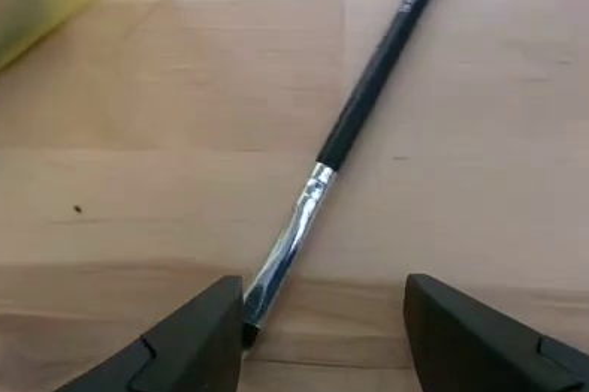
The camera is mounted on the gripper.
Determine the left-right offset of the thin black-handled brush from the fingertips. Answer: Estimate: 16 millimetres to the left.
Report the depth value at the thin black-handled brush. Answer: Maybe 118 millimetres.
